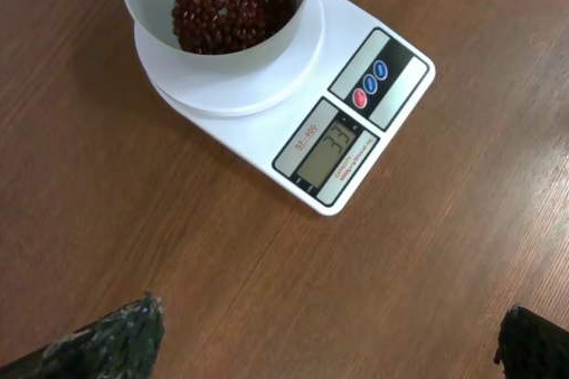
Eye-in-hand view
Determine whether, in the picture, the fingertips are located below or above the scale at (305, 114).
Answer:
Below
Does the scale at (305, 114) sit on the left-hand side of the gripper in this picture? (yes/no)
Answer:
Yes
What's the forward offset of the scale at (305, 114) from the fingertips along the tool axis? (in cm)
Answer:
21
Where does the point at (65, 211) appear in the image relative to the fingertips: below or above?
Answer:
Above
